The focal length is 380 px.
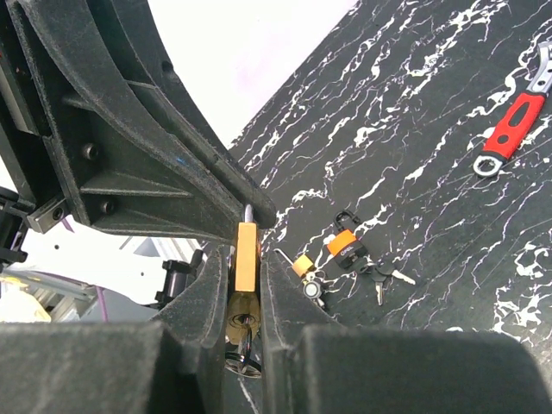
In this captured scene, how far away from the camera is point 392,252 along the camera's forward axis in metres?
0.538

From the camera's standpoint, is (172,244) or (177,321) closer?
(177,321)

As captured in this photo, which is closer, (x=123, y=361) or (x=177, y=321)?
(x=123, y=361)

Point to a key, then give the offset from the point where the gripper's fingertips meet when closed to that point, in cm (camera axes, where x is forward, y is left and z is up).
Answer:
[244, 337], offset (-2.5, -0.2, -2.3)

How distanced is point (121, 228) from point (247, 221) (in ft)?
0.204

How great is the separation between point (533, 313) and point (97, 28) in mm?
495

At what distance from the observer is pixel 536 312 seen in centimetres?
42.8

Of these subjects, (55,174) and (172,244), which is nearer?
(55,174)

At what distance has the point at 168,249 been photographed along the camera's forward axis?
0.706 meters

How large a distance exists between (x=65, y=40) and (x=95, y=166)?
54mm

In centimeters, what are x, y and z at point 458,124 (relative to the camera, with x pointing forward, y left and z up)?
(57.1, -26.9, 12.2)

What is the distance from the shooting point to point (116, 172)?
0.158 metres

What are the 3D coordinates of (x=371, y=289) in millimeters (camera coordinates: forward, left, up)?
(531, -132, -115)

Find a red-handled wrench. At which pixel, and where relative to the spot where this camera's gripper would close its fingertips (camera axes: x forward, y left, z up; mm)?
[526,103], offset (371, -346, 158)

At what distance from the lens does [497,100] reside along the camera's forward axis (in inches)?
21.94

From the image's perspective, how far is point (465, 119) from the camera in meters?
0.570

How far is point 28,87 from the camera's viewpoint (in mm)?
124

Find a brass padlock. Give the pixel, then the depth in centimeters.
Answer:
(245, 246), 13.3 centimeters

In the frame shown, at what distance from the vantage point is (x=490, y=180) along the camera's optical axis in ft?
1.688

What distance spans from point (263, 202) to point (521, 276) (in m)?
0.415
